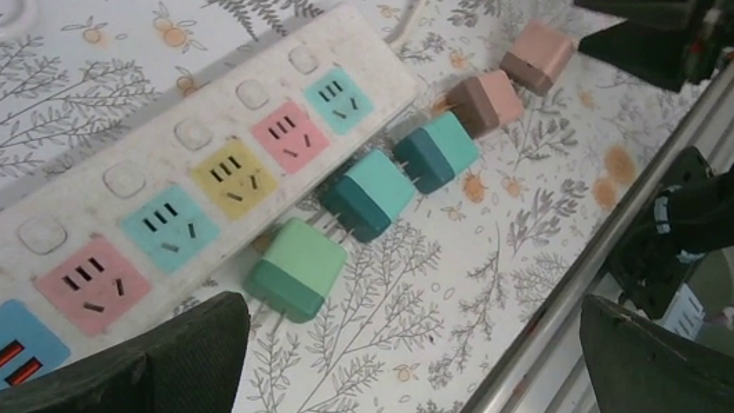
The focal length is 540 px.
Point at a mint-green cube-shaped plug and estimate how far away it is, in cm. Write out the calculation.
Location: (294, 276)
Endpoints: (273, 308), (323, 233)
Span in pixels = sqrt((323 - 273)^2 + (308 - 233)^2) = 90 px
Physical span ≈ 4.9 cm
Distance = focal length * physical span / span in pixels = 540 * 4.9 / 90 = 29.4 cm
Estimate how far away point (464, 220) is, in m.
0.39
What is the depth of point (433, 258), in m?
0.37
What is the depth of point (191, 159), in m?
0.28
